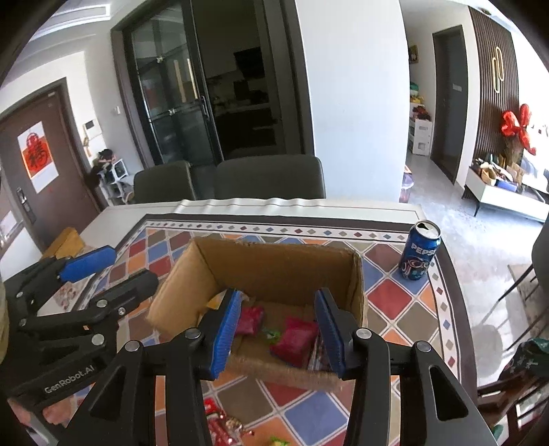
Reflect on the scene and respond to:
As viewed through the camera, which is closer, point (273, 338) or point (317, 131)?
point (273, 338)

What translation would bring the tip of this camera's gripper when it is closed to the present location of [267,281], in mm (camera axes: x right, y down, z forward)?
(-17, 33, 186)

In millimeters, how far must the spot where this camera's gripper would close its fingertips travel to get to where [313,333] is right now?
192

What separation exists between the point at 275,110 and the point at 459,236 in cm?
180.6

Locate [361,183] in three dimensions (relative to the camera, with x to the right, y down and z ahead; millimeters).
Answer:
(555, -347, 1295)

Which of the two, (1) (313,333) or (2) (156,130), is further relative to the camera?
(2) (156,130)

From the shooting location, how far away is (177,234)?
57.2 cm

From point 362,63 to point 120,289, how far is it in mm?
1310

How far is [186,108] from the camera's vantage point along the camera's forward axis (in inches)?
51.93

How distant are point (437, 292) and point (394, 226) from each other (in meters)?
0.21

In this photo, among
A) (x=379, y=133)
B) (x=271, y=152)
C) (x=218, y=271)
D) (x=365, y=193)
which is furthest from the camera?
(x=271, y=152)

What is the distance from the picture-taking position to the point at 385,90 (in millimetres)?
857

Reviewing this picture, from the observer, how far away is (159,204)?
0.76 metres

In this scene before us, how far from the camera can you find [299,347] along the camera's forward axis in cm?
26.4

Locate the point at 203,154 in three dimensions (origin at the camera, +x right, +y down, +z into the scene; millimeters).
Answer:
(-606, -672, 1581)

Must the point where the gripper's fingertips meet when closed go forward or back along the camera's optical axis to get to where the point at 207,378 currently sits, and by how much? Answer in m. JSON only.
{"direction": "back", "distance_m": 0.067}

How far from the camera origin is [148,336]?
12.89 inches

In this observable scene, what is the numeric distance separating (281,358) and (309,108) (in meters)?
1.21

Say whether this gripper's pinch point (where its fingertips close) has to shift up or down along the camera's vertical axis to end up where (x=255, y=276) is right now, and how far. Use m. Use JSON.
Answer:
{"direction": "down", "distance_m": 0.023}

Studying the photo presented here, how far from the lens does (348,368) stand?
58mm

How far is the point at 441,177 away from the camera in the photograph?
2.08 metres

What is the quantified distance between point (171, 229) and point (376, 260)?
576mm

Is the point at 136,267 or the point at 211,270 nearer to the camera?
the point at 211,270

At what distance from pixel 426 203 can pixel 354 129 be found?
122.5 cm

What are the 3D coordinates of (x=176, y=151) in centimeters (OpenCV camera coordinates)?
(-89.3, -74.6, 160.7)

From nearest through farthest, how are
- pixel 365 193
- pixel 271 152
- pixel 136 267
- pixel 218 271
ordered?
pixel 218 271 → pixel 136 267 → pixel 365 193 → pixel 271 152

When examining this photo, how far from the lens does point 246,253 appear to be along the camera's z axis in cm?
28.2
